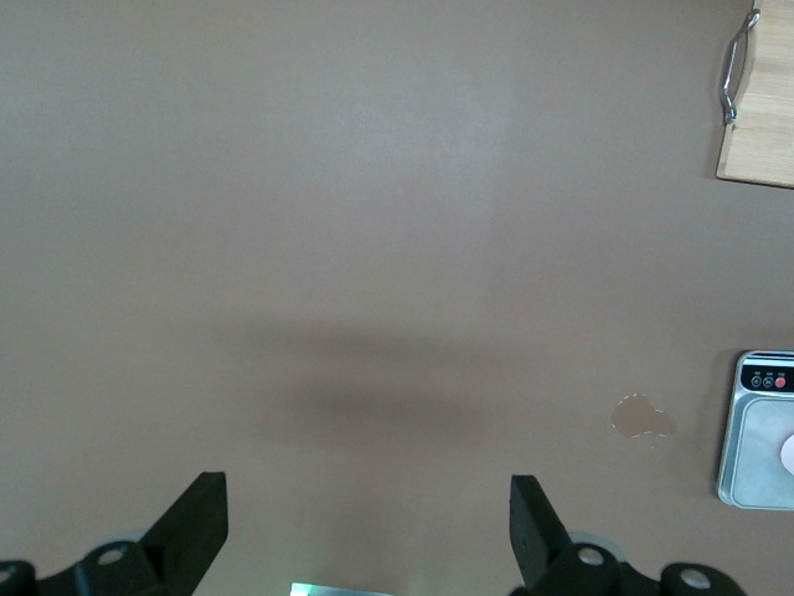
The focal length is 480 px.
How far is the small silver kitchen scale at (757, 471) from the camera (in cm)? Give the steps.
Actual size ≈ 19.5 cm
Edge pixels: (756, 352), (756, 508)
Size in pixels = 508 − 352 = 156 px
Depth = focal length × actual size / size in pixels = 480 × 19.5 / 156 = 60.0 cm
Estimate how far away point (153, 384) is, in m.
0.606
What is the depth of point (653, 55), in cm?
53.2
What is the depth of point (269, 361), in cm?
60.0
